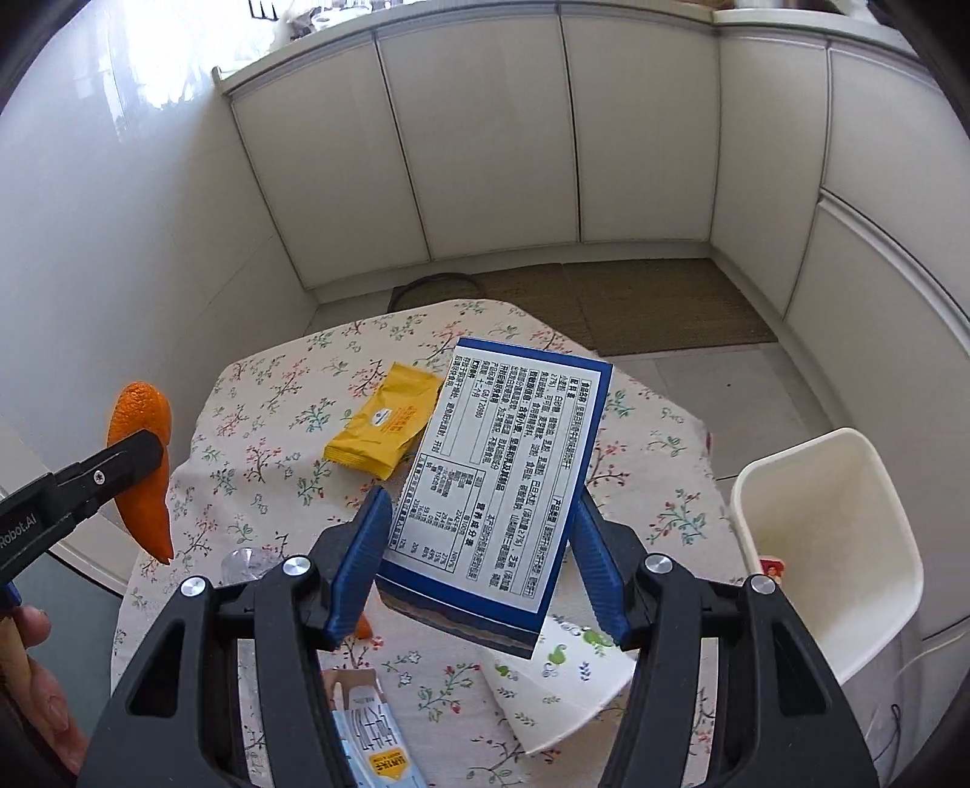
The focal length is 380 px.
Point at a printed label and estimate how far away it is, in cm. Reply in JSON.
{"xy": [504, 479], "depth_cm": 11.2}
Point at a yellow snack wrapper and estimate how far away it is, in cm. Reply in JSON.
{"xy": [385, 434], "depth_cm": 32.0}
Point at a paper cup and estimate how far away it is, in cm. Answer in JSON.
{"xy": [564, 685], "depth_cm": 15.8}
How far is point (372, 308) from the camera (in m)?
1.00
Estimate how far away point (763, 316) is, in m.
0.72
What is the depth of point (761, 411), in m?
0.57
